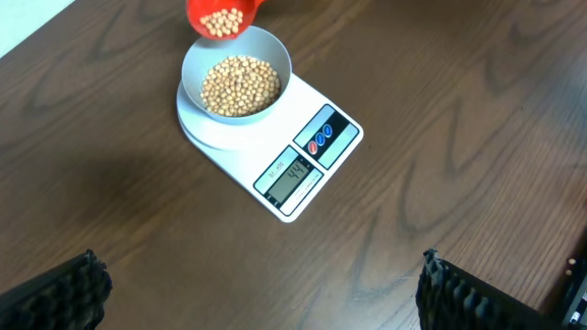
Sideways, where's the display compared to the fingertips? No need to be exact. It's 4 centimeters right.
How far is the scale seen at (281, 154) from where the fingertips are? No need to be exact. It measures 30 centimeters.
Please give the three-axis offset from the jaws to the bowl seen at (256, 44). No need to be exact. You'd move 1 centimeter left, 2 centimeters up and 35 centimeters forward.
How far should I advance the hand so its fingertips are level with the display? No need to be exact. 27 centimeters forward.
